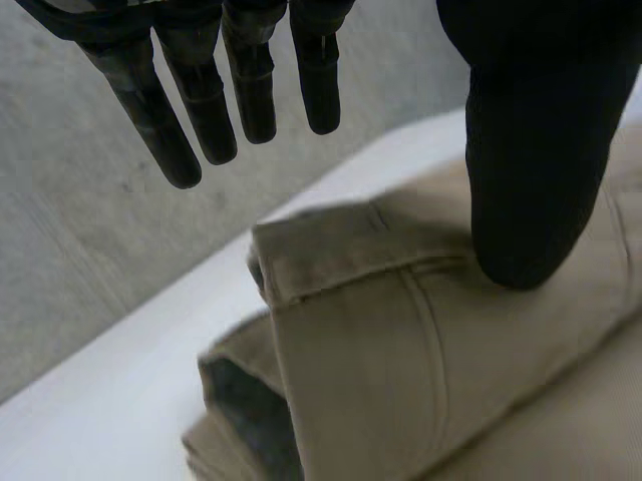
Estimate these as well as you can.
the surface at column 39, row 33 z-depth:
49.2 cm
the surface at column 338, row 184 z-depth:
66.2 cm
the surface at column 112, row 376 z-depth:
39.4 cm
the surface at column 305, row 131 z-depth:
74.9 cm
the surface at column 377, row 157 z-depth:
71.5 cm
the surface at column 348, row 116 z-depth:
81.8 cm
